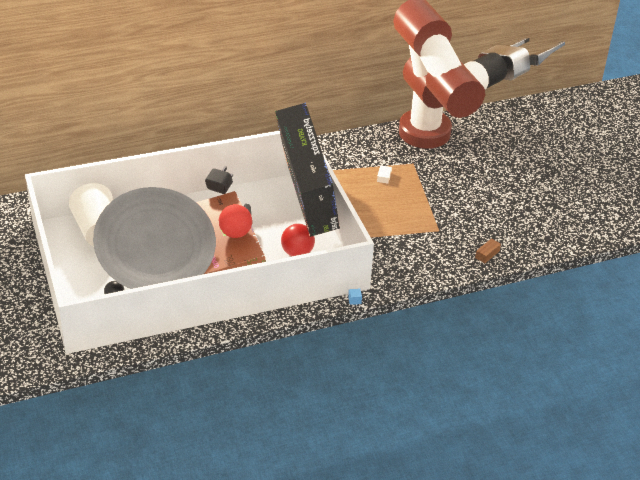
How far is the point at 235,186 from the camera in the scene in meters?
2.585

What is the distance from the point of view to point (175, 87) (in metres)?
2.825

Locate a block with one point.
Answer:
(488,250)

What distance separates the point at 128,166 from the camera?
2464 millimetres

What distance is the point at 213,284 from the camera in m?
2.210

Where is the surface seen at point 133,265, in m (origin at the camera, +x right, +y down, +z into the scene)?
(-0.355, 0.049, 2.274)

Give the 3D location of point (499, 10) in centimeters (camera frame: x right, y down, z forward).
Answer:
(45.5, -58.2, 302.4)

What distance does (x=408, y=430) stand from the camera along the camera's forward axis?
2.987m

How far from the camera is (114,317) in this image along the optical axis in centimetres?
218.1

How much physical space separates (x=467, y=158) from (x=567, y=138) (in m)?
0.257

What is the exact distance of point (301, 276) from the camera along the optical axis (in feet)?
7.457

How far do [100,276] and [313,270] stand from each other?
1.407 feet

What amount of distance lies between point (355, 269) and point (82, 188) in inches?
23.05

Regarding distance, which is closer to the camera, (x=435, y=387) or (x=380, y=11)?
(x=380, y=11)

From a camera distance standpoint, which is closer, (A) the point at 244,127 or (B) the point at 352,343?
(A) the point at 244,127

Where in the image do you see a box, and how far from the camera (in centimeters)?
(308, 169), 226.7 centimeters

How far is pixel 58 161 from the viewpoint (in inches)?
111.83

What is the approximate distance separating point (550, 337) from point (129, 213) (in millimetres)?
1401

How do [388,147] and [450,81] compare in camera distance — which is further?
[388,147]
